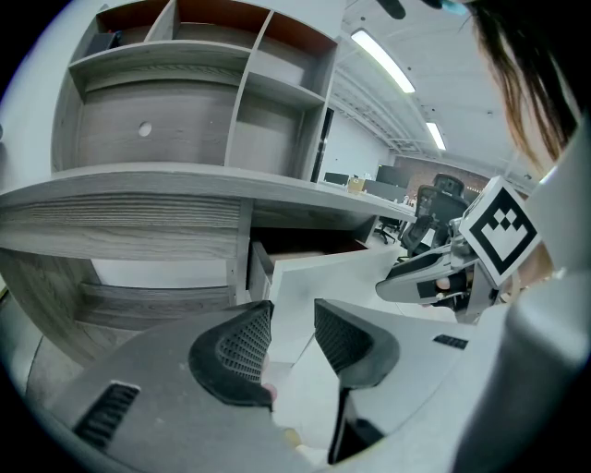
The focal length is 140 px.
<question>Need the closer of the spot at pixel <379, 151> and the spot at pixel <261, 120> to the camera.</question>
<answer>The spot at pixel <261, 120></answer>
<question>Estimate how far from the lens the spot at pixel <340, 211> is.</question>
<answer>About 0.18 m</answer>
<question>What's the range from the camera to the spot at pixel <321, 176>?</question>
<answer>About 3.49 m</answer>
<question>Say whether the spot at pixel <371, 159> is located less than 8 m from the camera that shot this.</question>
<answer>Yes</answer>
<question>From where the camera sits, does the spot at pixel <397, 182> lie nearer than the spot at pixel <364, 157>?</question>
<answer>Yes</answer>
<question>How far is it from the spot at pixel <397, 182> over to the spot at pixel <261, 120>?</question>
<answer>About 2.33 m</answer>
